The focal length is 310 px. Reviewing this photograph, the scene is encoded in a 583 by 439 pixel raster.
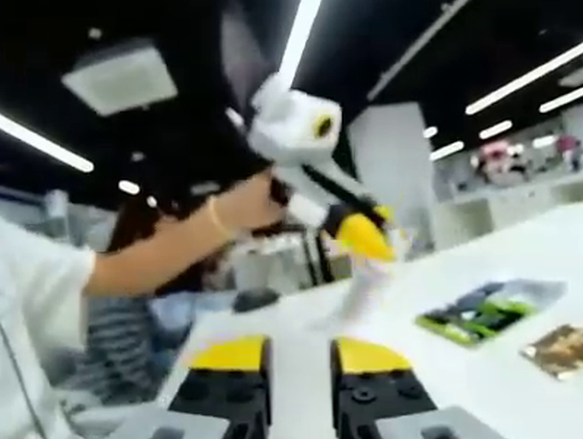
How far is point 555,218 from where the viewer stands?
0.61m

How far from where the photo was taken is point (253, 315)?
1.794ft

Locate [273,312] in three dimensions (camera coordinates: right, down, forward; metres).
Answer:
(-0.032, 0.167, 0.541)

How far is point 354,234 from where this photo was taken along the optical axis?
0.26 meters

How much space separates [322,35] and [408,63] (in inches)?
53.18

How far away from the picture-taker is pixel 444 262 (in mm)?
590

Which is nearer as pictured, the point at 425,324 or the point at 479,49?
the point at 425,324

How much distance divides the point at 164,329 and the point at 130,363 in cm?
19.3

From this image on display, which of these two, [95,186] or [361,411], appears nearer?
[361,411]

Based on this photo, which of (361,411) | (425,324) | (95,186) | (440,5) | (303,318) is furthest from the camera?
(95,186)

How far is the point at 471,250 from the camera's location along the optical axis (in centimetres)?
60.9

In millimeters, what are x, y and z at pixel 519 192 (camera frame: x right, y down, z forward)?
(2117, -226, 2320)

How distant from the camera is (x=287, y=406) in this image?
0.740 feet

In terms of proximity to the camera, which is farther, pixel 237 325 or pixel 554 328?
pixel 237 325

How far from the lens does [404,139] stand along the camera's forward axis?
13.551ft

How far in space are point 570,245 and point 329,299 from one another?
1.515ft

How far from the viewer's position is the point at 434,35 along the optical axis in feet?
9.32

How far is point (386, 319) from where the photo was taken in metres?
0.38

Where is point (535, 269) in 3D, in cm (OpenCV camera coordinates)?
(35.4, 8.0, 34.7)

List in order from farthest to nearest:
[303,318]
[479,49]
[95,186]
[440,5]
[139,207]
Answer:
1. [95,186]
2. [479,49]
3. [440,5]
4. [139,207]
5. [303,318]

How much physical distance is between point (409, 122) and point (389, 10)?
75.48 inches

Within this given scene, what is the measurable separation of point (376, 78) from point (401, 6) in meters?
1.42

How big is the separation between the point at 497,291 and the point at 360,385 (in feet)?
1.15
